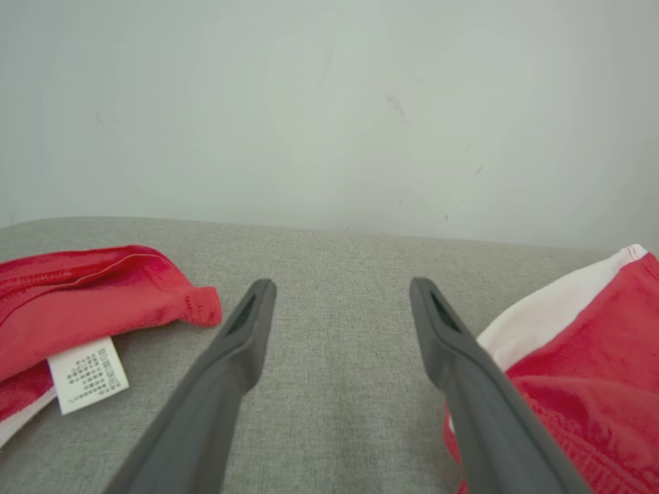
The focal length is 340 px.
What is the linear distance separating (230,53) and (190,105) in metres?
0.091

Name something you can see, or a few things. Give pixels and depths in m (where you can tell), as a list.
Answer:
- garment (636, 383)
- pale wall (335, 103): 0.491 m

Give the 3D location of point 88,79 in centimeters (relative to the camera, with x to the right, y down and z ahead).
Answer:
(-32.7, -22.8, 46.2)

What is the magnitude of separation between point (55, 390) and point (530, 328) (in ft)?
0.765

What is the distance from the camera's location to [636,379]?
0.560 ft

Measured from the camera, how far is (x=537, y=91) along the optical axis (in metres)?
0.492

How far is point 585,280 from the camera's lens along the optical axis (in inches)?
9.09

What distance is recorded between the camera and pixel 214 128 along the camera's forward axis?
19.80 inches

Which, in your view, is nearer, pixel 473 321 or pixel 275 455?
pixel 275 455

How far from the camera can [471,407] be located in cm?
6.5

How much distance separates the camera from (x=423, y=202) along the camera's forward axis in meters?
0.579

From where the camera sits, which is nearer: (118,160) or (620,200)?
(118,160)

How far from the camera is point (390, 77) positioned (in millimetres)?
476

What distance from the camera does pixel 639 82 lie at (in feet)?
1.602

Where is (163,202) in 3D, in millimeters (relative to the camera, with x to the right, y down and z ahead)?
(-273, -73, 559)

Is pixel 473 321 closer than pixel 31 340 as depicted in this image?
No

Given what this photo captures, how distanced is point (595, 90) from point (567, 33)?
0.327ft

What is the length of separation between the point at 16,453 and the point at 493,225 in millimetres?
655
